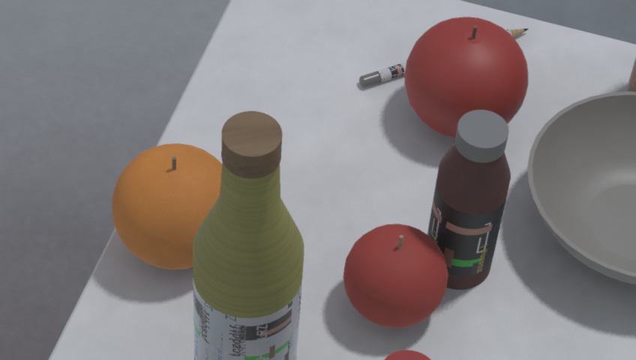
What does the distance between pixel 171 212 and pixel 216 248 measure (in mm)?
137

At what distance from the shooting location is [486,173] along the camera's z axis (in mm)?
945

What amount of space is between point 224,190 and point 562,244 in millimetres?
279

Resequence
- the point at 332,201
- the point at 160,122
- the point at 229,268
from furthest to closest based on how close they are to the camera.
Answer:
1. the point at 160,122
2. the point at 332,201
3. the point at 229,268

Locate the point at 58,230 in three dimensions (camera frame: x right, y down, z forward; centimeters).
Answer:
(-30.6, 6.0, 188.7)

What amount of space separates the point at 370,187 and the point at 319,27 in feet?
0.504

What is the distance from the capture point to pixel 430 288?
38.05 inches

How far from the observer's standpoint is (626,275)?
3.221 feet

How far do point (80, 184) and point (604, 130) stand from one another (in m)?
0.976

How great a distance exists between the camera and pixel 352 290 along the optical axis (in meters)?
0.975

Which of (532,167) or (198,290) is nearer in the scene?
(198,290)

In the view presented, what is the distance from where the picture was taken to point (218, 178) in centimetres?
98.8

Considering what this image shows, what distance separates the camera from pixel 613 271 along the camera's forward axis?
98.4cm

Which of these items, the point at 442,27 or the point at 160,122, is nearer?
the point at 442,27

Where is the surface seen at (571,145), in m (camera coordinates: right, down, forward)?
(0.170, -0.023, 1.075)

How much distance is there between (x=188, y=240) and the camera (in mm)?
976

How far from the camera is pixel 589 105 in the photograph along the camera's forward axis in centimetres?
107.3
